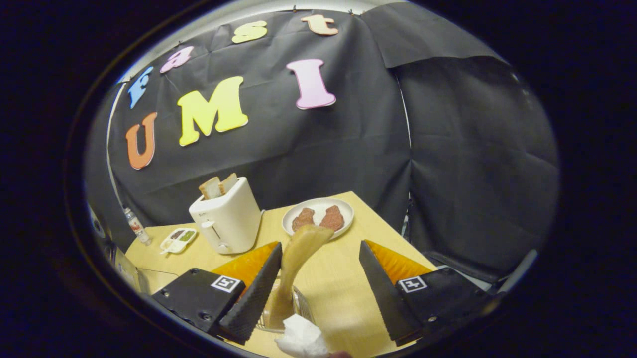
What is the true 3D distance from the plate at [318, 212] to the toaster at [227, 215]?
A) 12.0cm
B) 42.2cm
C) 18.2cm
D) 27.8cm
D
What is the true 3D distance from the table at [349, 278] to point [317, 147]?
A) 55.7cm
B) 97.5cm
A
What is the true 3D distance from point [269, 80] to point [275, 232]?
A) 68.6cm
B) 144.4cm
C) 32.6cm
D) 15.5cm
A
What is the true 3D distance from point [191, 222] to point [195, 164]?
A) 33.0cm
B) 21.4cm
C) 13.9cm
A
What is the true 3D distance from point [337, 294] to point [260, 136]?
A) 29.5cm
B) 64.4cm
B
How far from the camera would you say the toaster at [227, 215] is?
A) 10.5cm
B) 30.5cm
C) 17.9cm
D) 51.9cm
B
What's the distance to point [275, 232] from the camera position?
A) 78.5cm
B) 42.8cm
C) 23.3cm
B
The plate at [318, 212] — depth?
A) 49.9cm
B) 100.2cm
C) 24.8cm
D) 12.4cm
A
